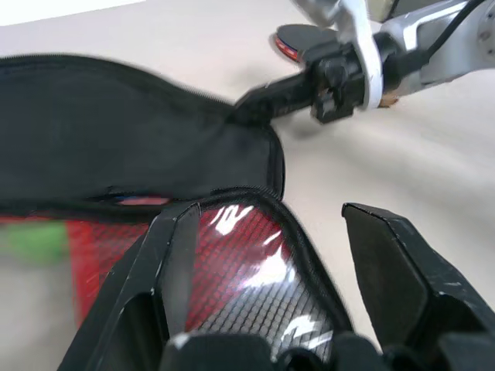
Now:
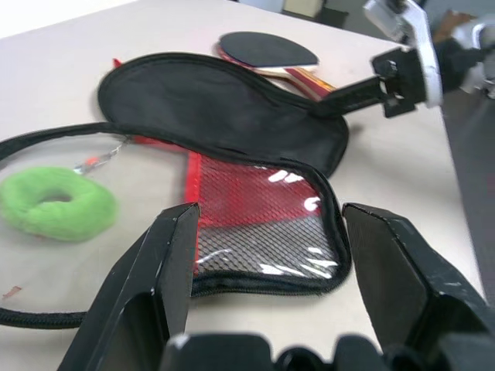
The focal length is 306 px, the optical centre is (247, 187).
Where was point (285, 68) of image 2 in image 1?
hidden
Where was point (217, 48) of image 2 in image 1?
[274, 37]
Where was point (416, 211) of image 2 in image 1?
[469, 221]
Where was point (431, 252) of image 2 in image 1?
on the gripper
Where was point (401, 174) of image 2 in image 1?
[456, 181]
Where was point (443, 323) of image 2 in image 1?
on the gripper
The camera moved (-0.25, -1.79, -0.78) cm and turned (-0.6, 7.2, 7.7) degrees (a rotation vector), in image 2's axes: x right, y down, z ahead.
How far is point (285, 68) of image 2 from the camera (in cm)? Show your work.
In image 1: hidden, so can't triangulate
Depth by eye ≈ 42.8 cm
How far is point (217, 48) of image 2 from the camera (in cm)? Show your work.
In image 1: (274, 37)
Lens distortion: small
Without the rotation = (274, 37) rotated by (0.6, -7.2, -7.7) degrees = (215, 33)
Parallax in y = 33 - 48 = -15 px
Pixels from centre = 33 - 187 = -154 px
Depth = (focal length · move down - pixels from centre · move ahead) / parallax = (306 · (-1.79) - (-154) · (-0.78)) / (-15) = (-547.74 - 120.12) / (-15) = -667.86 / (-15) = 44.5 cm
